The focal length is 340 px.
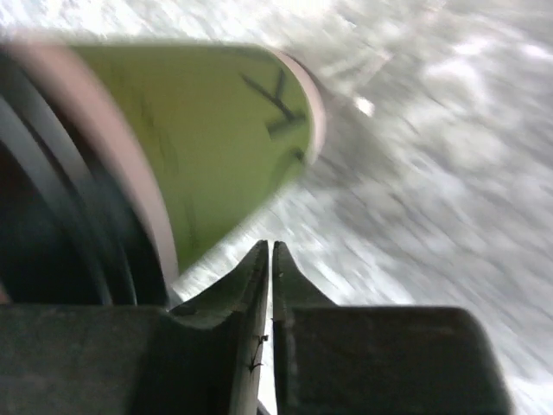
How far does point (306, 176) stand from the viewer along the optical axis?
0.170m

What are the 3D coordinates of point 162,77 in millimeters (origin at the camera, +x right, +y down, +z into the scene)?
(-30, -32, 83)

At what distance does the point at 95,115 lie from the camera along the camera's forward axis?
0.066 meters

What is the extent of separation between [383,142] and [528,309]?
0.088 meters

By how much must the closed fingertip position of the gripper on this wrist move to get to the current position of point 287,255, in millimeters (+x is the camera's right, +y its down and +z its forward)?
(7, 0, -25)

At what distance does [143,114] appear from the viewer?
7.5cm

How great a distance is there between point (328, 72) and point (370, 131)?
3.0 cm

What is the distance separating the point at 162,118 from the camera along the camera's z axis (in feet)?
0.256

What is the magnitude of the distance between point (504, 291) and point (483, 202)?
1.57 inches

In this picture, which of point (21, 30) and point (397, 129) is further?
point (21, 30)

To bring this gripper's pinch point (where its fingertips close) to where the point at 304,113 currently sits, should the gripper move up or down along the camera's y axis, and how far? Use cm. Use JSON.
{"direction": "up", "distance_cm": 5.4}

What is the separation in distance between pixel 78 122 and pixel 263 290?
58mm

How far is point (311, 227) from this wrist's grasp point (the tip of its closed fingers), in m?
0.040

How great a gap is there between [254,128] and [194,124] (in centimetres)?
2.4

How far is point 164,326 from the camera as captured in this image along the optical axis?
3.3cm

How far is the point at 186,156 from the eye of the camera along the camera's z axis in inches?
3.23

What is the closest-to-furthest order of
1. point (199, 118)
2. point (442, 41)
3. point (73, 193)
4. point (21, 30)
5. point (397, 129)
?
1. point (73, 193)
2. point (199, 118)
3. point (442, 41)
4. point (397, 129)
5. point (21, 30)

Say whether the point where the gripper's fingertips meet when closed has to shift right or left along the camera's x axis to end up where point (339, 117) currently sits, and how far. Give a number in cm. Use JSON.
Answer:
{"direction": "right", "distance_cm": 2.9}

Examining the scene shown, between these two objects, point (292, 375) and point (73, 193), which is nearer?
point (292, 375)

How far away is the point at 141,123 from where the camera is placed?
0.241 feet

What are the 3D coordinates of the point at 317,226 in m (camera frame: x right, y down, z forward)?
(0.018, 0.011, 0.180)

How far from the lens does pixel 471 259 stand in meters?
0.139

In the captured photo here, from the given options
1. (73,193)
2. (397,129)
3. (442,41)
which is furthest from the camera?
(397,129)

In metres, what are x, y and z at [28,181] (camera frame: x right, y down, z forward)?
(-0.046, -0.004, 0.060)

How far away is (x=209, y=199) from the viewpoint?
0.090 metres

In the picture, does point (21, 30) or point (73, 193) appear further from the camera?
point (21, 30)

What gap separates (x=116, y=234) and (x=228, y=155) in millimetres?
37
